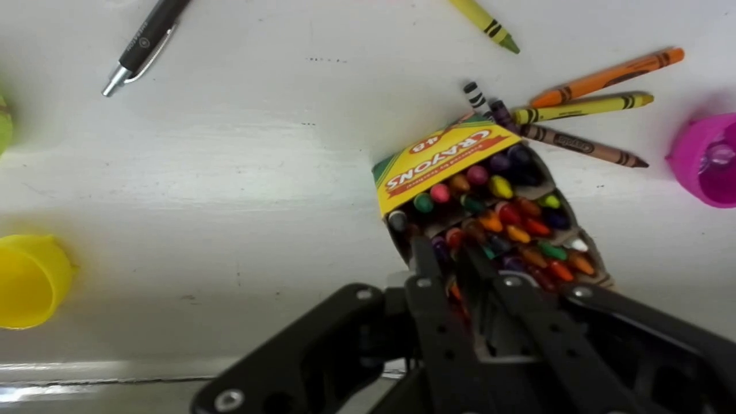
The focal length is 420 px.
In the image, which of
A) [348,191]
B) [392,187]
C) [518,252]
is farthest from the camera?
[348,191]

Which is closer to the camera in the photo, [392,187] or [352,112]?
[392,187]

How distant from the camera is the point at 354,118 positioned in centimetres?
26.3

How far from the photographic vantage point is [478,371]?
8.4cm

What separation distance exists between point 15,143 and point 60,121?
0.109 feet

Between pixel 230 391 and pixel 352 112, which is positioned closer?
pixel 230 391

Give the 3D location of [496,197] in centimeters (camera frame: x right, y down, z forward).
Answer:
(5.5, -0.5, 18.3)

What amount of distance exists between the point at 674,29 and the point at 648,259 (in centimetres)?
15.9

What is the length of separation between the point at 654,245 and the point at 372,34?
251 millimetres

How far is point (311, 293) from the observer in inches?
12.16

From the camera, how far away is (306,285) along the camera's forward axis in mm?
306

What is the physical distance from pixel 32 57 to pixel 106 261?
133mm

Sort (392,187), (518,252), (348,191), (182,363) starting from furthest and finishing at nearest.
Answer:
(182,363) → (348,191) → (392,187) → (518,252)

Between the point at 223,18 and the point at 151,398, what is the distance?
0.937ft

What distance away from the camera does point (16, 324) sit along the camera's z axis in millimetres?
268

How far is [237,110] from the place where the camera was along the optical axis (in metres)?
0.257

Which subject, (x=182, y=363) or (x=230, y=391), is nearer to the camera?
(x=230, y=391)

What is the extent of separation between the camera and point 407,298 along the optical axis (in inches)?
4.86

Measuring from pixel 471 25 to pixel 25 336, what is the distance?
37.6cm

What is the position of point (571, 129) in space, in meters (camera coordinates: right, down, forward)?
(0.129, -0.052, 0.272)

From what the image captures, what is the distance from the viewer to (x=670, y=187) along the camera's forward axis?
0.292m

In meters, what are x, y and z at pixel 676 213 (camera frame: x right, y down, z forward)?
(0.217, 0.002, 0.299)

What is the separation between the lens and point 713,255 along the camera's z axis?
0.314 meters
